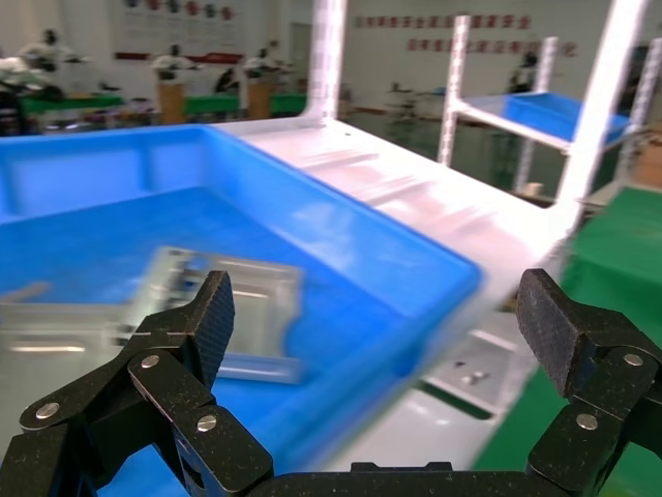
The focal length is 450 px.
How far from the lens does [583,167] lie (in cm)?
62.2

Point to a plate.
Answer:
(240,299)

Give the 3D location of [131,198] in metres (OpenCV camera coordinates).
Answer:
(-0.211, -0.053, 0.483)

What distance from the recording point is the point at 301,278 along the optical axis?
1.299 feet

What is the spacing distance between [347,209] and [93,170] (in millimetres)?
250

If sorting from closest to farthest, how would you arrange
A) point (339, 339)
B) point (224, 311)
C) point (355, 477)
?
point (355, 477) < point (224, 311) < point (339, 339)

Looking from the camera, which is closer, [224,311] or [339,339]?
[224,311]

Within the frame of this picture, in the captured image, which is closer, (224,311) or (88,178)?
(224,311)

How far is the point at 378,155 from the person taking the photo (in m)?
0.769

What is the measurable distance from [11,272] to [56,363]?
0.394 ft

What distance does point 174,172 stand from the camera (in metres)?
0.508

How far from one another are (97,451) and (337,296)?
0.965 ft

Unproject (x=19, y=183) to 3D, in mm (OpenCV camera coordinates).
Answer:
(-272, -56, 397)

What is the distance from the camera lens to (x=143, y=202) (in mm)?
480

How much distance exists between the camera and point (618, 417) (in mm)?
83

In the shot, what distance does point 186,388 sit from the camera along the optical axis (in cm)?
9.6

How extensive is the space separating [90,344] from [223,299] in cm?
17.6

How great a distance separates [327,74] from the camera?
0.878 metres
